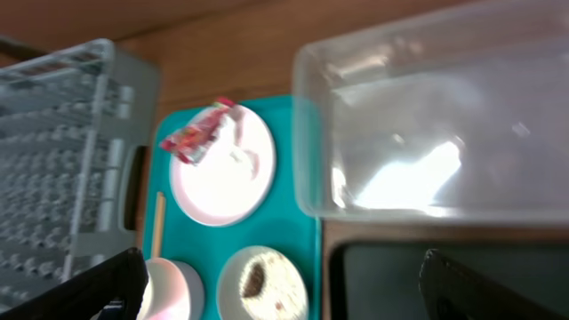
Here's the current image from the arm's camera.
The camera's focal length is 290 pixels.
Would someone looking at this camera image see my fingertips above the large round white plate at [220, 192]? No.
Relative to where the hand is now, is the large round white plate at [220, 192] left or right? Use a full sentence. Measured against the claw, the large round white plate at [220, 192] lies left.
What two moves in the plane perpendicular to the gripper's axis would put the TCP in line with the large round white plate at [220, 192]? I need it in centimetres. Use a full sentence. It's 9.8 centimetres left and 16.0 centimetres down in the gripper's frame.
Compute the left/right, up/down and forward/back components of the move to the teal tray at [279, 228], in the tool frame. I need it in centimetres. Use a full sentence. It's 0.5 centimetres left, 18.1 centimetres down and 25.1 centimetres forward in the gripper's frame.
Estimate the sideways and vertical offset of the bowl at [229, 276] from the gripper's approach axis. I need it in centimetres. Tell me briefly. It's 7.2 centimetres left and 23.3 centimetres down.
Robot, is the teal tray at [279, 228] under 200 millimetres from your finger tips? no
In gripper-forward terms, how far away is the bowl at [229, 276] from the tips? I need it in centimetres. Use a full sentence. The along-axis distance from the fingertips to the bowl at [229, 276] works out to 21.5 centimetres.
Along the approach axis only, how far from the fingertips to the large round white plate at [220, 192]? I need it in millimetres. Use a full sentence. To be level with the large round white plate at [220, 192], the gripper must still advance 310 millimetres.
